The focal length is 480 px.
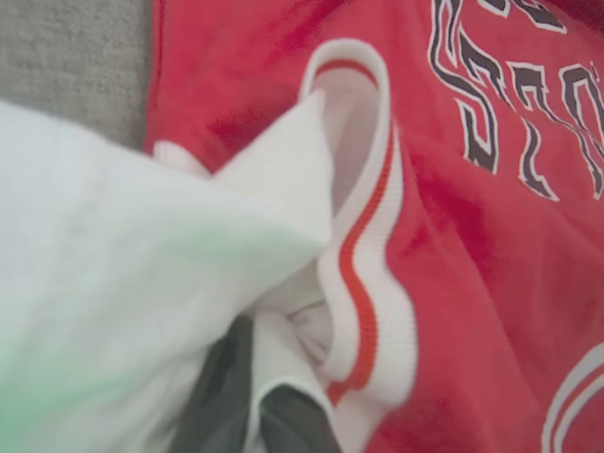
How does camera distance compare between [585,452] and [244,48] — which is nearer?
[244,48]

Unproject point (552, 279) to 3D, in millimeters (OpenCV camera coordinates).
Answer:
(79, 17, 157)

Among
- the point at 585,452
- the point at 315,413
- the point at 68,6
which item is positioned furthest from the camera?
the point at 585,452

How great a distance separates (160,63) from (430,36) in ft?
0.283

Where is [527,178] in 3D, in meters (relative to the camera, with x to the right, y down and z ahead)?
(0.073, -0.016, 0.164)

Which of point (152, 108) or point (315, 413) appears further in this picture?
point (152, 108)

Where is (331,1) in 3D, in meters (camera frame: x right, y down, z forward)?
(0.007, -0.059, 0.129)

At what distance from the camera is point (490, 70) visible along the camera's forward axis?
0.568ft

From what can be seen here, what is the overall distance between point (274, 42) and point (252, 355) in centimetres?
7.4

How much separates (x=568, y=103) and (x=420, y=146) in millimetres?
116

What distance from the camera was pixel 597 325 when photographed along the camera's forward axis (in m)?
0.174

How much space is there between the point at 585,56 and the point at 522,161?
10.9 cm

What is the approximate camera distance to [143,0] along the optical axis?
0.100 meters

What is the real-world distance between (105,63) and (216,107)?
0.023 m

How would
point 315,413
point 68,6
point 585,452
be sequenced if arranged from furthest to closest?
point 585,452 > point 68,6 > point 315,413

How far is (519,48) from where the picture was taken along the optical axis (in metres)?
0.193

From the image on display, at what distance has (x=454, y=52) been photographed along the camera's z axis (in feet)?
0.519

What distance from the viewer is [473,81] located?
0.161m

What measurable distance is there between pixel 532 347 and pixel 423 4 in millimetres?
107

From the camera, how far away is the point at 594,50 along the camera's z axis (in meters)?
0.244

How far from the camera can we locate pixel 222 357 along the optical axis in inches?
3.13

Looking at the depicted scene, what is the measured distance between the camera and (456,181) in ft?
0.437

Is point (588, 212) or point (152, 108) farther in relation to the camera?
point (588, 212)
